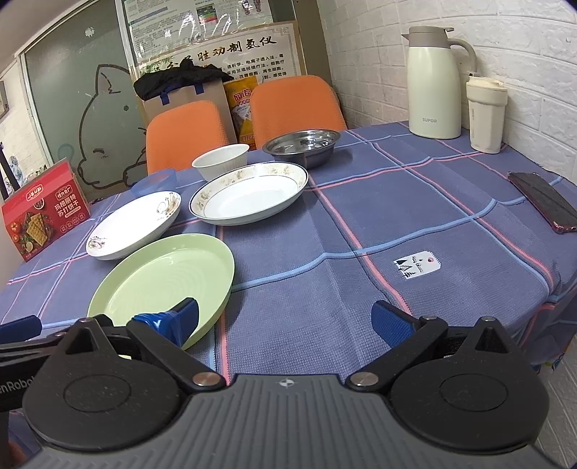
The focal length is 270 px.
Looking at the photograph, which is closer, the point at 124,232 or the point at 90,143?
the point at 124,232

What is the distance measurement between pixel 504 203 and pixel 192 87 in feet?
4.261

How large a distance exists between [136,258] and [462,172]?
1.601 feet

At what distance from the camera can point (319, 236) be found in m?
0.292

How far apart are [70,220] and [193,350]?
21.38 inches

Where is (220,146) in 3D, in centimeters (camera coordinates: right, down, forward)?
(-25.5, -33.0, 94.5)

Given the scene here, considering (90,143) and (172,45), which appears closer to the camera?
(172,45)

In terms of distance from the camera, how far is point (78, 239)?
0.435 metres

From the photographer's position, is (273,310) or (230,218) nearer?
(273,310)

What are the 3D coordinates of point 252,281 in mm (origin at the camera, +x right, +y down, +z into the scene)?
(-35, 45, 255)

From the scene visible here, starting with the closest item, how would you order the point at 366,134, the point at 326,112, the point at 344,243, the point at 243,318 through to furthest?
the point at 243,318
the point at 344,243
the point at 366,134
the point at 326,112

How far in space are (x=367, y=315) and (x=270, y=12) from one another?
1.520 meters

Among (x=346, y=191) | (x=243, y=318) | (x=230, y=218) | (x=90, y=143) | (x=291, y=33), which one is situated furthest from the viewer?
(x=90, y=143)

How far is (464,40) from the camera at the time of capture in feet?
1.264

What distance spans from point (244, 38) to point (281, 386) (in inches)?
60.80

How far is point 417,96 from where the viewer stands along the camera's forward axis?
476 millimetres

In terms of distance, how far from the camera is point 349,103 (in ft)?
3.974

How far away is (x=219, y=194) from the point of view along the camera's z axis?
418mm

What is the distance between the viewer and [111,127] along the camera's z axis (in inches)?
50.42

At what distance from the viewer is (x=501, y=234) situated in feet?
0.752

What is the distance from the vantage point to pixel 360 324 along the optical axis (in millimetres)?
188

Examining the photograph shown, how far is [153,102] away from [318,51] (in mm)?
916

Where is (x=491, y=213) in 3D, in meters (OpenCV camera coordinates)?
(0.246, -0.026, 0.259)
